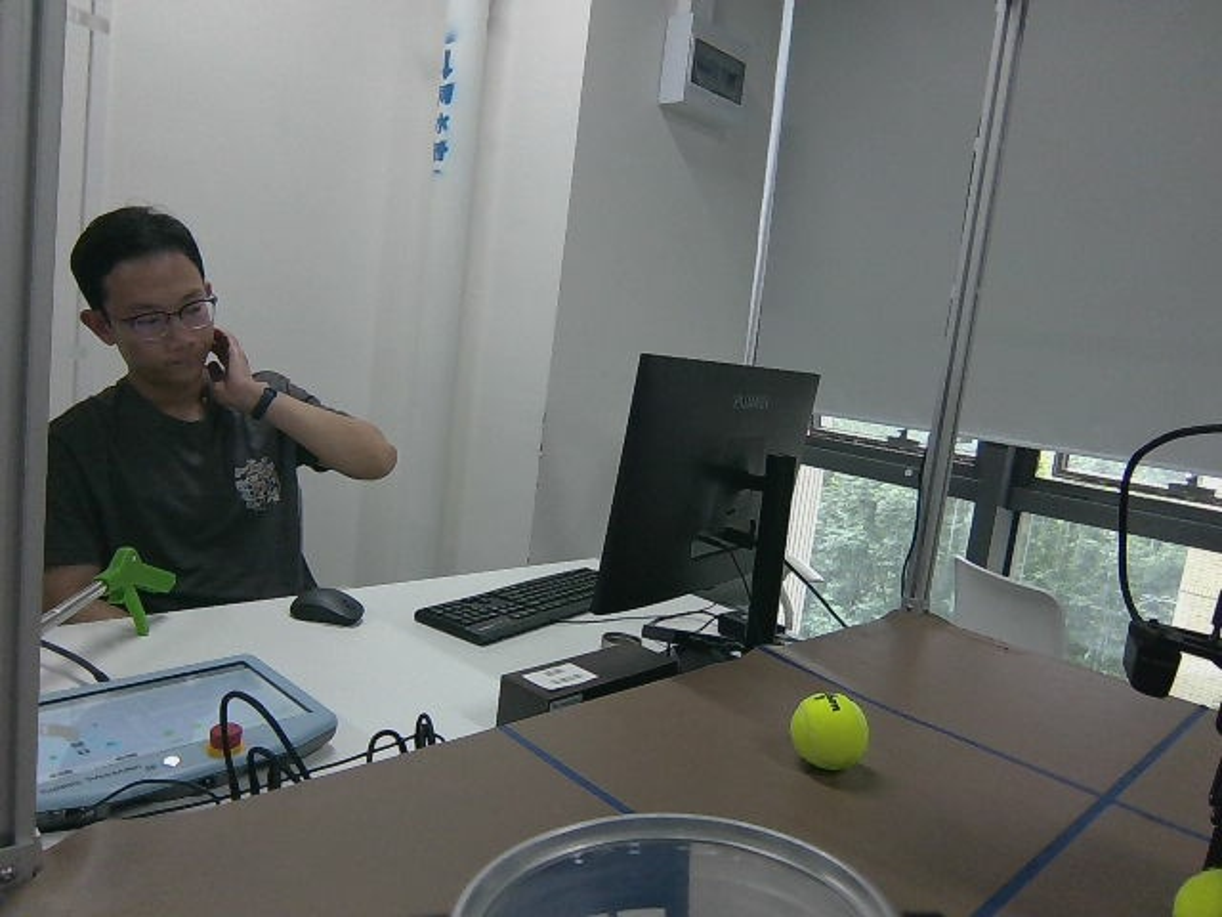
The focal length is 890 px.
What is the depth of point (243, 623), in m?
1.25
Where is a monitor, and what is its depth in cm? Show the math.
Location: (697, 524)
Endpoints: (687, 594), (727, 364)
Apparent size = √((727 - 687)² + (594 - 364)²) = 233 px
Real size ≈ 31.6 cm
Distance = focal length × real size / apparent size = 890 × 31.6 / 233 = 120.7 cm
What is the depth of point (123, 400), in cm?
130.8
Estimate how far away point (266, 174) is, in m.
2.43
